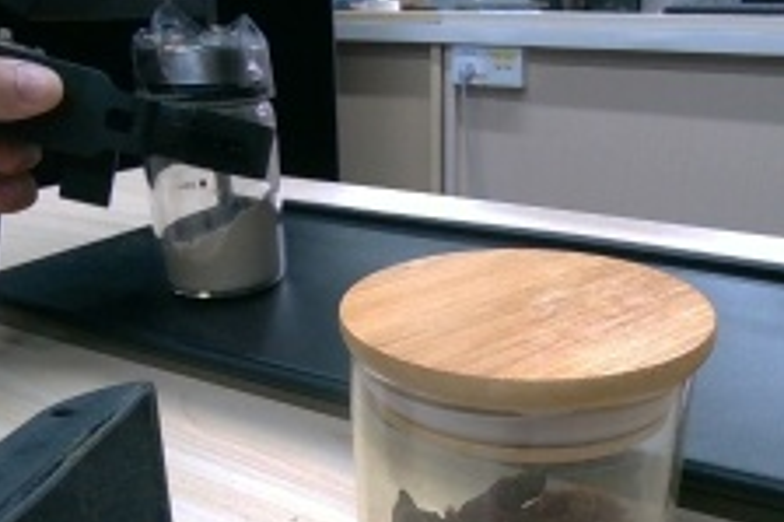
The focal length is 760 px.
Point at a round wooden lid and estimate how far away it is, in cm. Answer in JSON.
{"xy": [498, 331], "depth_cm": 12.5}
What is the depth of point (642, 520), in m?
0.131
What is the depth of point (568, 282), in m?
0.148
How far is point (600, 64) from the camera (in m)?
1.604
